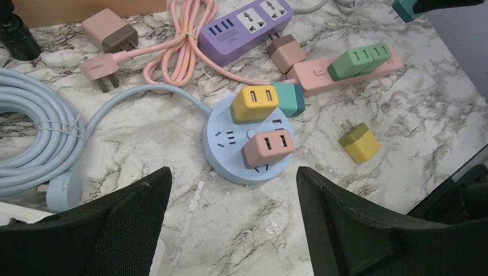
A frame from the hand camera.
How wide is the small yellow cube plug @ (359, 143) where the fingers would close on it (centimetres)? 4.5 cm
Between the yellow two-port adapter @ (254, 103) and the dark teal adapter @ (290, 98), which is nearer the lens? The yellow two-port adapter
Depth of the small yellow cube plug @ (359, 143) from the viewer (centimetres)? 34.6 cm
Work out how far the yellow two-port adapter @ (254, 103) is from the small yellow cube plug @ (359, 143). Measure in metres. 0.182 m
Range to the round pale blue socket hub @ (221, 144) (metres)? 0.276 m
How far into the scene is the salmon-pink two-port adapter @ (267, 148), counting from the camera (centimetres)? 24.5 cm
